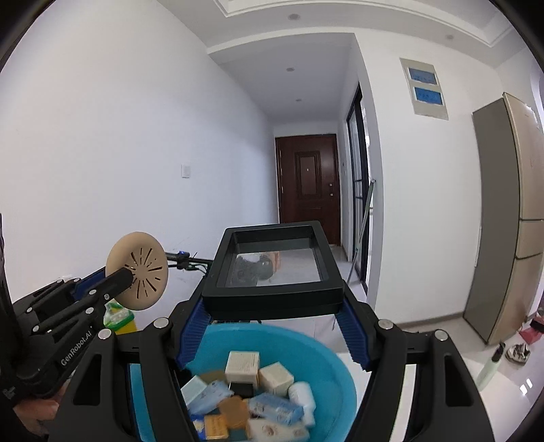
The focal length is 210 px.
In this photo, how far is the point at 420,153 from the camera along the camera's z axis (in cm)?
109.8

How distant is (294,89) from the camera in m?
2.322

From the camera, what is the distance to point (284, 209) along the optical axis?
414.7cm

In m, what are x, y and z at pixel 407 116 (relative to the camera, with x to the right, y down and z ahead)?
(0.944, -0.765, 1.070)

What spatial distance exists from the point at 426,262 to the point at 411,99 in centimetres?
119.1

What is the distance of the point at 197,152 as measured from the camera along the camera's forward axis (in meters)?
1.377

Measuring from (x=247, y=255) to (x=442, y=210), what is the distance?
5.224 ft

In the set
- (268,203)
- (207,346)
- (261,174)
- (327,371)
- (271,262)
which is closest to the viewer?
(271,262)

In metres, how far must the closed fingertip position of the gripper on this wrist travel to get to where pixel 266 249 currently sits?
0.023

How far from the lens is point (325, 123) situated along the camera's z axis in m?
3.591

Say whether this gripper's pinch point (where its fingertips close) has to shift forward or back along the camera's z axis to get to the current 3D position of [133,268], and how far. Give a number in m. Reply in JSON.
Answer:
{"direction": "forward", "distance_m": 0.038}

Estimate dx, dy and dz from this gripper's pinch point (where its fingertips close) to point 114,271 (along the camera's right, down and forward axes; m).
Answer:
(-0.139, 0.003, 0.015)

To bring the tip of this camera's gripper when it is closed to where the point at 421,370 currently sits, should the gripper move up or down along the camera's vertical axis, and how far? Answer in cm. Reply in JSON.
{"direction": "down", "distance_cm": 2.0}

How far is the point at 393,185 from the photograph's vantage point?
1197 millimetres

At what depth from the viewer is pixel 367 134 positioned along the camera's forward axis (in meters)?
2.015

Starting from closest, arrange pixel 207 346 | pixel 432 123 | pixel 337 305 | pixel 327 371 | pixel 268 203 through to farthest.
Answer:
pixel 337 305, pixel 327 371, pixel 207 346, pixel 432 123, pixel 268 203

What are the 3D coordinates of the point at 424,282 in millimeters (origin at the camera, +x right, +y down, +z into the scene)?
(1159, 414, 1235)

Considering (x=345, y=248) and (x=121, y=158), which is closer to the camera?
(x=121, y=158)

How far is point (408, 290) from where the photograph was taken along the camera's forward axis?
1.278 meters

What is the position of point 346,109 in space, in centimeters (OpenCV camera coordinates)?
(103.9, -163.1, 242.8)

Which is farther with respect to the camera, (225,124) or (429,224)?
(225,124)

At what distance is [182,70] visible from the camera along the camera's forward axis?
1047mm

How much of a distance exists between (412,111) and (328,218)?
300.3cm

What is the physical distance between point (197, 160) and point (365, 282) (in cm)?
219.6

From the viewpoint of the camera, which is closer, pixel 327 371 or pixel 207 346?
pixel 327 371

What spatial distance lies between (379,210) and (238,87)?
2.013 m

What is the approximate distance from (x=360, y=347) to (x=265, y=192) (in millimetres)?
3180
